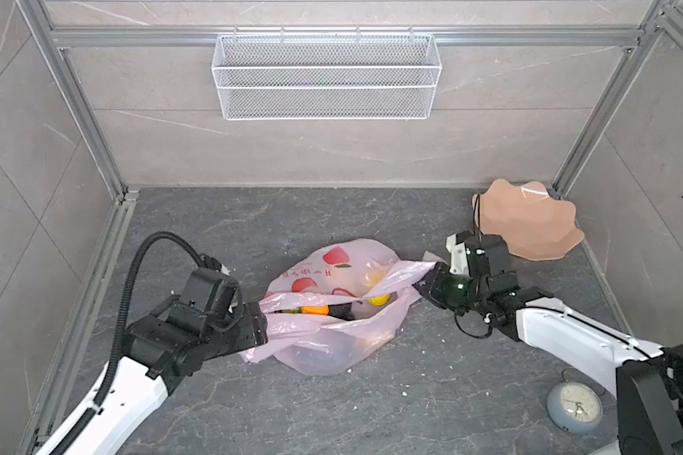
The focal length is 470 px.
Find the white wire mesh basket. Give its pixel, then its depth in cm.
(387, 84), 95.1 cm
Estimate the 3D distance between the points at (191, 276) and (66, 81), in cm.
66.7
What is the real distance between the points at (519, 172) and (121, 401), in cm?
110.4
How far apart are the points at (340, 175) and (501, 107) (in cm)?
42.2
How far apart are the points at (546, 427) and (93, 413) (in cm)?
76.6
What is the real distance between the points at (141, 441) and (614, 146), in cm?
118.1
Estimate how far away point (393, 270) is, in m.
0.847
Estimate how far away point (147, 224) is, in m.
1.158
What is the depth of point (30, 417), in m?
0.906
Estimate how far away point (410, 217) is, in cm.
117.2
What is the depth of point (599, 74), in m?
1.017
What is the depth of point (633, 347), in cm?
50.5
